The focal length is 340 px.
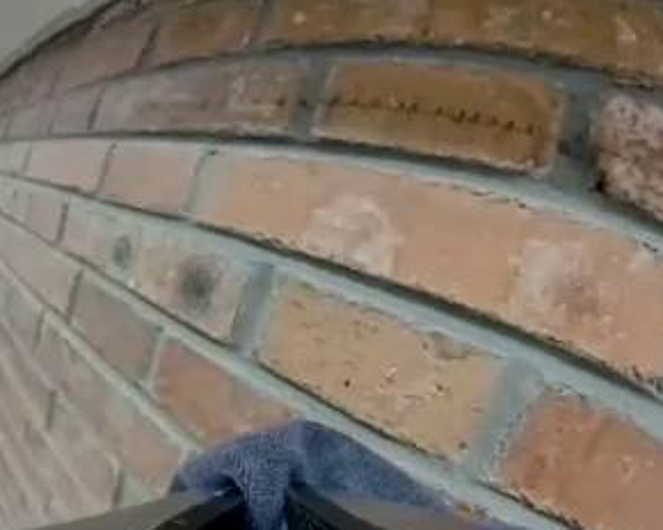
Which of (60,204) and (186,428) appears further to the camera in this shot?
(60,204)

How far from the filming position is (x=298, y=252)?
0.16m

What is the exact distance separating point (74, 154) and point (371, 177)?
30.4 centimetres

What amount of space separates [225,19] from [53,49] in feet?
1.33

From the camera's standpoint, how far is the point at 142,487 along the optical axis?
0.591 feet

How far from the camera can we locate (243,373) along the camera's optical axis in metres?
0.16

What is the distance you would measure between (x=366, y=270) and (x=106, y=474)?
246 mm

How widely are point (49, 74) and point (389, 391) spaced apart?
1.909 feet

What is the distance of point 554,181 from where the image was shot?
126 millimetres

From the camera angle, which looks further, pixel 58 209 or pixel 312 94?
pixel 58 209

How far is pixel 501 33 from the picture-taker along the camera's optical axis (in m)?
0.14

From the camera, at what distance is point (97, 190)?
25.0cm

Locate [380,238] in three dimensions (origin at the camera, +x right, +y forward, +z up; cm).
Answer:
(2.1, 14.9, 1.1)

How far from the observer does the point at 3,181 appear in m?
0.40

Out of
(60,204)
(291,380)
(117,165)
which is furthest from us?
(60,204)

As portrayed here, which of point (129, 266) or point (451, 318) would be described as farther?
point (129, 266)

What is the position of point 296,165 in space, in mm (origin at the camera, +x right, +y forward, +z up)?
(-17, 172, 50)

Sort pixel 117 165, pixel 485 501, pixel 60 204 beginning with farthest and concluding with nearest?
1. pixel 60 204
2. pixel 117 165
3. pixel 485 501

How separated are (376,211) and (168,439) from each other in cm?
17.7

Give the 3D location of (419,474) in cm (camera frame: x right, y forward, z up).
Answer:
(3.8, 12.5, -8.3)

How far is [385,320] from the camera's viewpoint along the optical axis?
14.2 cm

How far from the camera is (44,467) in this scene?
9.41 inches

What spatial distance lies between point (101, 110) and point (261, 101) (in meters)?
0.20
